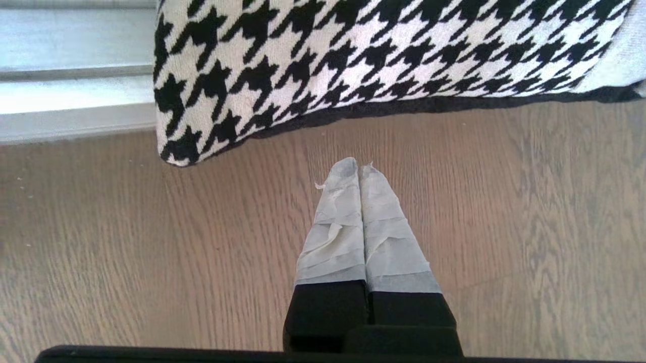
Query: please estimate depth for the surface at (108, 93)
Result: 212 millimetres
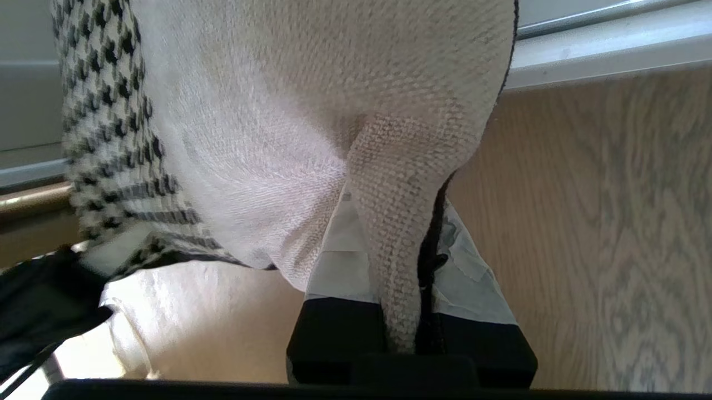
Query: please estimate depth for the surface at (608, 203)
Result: 287 millimetres
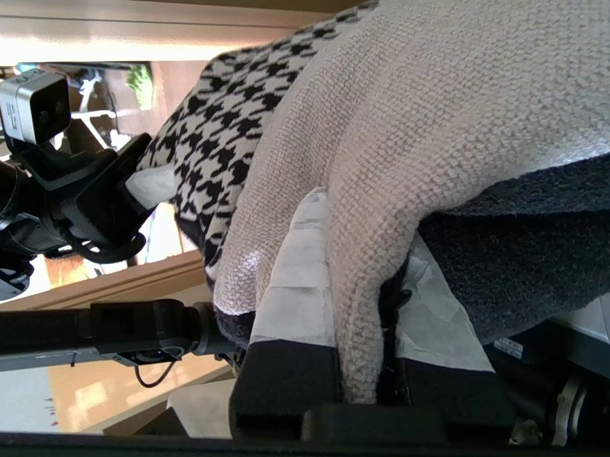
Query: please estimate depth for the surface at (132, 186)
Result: 338 millimetres
